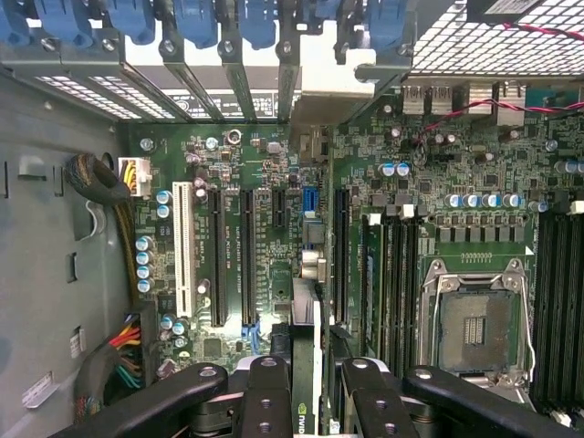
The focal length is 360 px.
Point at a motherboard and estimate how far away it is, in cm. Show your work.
Location: (411, 221)
Edges: (136, 221), (539, 246)
Apparent size = √((539 − 136)² + (246 − 221)²) = 404 px
Actual size ≈ 27.6 cm
Distance from the camera = focal length × actual size / apparent size = 360 × 27.6 / 404 = 24.6 cm
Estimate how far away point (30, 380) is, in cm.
14.7
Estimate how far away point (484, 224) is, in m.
0.24
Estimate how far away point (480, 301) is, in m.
0.25
